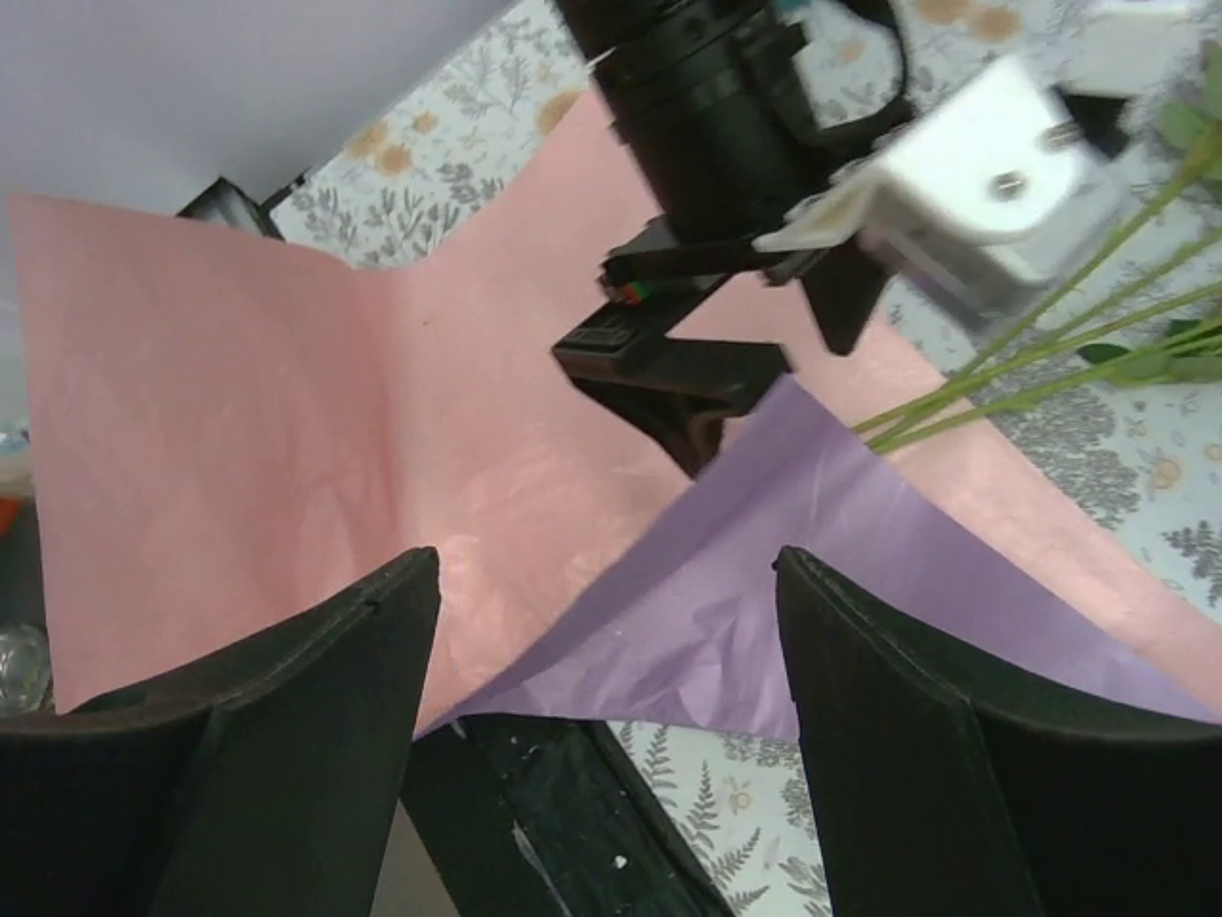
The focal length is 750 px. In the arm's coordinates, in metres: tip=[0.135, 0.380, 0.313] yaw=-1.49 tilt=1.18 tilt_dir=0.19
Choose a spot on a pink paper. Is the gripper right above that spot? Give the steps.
Pink paper: at (264, 419)
Where the gripper would land: (750, 649)
Gap right in the image ≈ -0.216 m
Gap up in the image ≈ 0.105 m
Image right, in the arm's axes = (cos(yaw), sin(yaw)) = (cos(-1.49), sin(-1.49)) = (0.081, -0.997)
Image up, in the arm's axes = (-sin(yaw), cos(yaw)) = (0.997, 0.081)
Move = gap right * image right + gap up * image up = -0.216 * (0.081, -0.997) + 0.105 * (0.997, 0.081) = (0.087, 0.224) m
New position = tip + move = (0.135, 0.380) + (0.087, 0.224) = (0.222, 0.604) m
Length of the move = sqrt(0.087^2 + 0.224^2) = 0.240 m
Lined up (within 0.02 m)? 0.240 >= 0.02, so no
